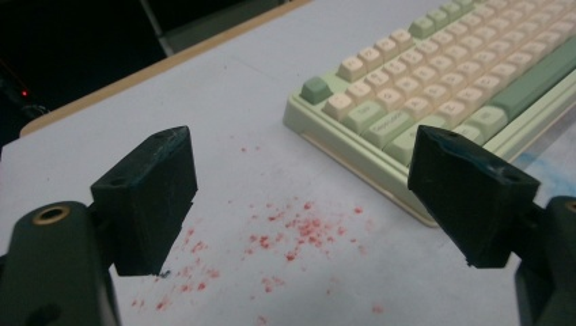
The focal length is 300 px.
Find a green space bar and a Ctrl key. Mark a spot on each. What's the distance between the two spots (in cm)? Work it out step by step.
Green space bar: at (534, 83), depth ≈ 18.0 cm
Ctrl key: at (317, 91), depth ≈ 21.2 cm
Difference across the image ≈ 13.1 cm
Depth difference = 21.2 − 18.0 = 3.2 cm
Straight-line distance = √(difference across the image² + depth difference²) = √(13.1² + 3.2²) = 13.5 cm
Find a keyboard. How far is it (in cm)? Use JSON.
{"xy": [469, 74], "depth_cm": 19.8}
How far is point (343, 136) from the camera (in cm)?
19.1
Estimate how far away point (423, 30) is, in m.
0.242
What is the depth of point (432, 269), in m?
0.147
